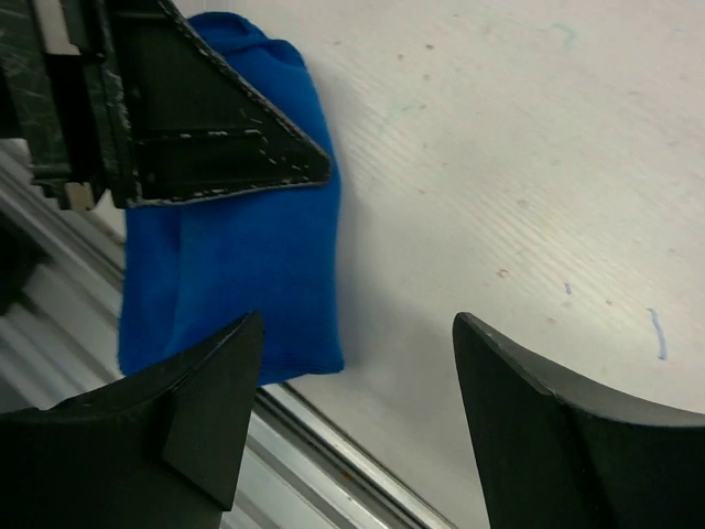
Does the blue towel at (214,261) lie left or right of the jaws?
Hmm, left.
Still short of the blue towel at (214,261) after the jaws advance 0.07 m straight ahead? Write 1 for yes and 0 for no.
0
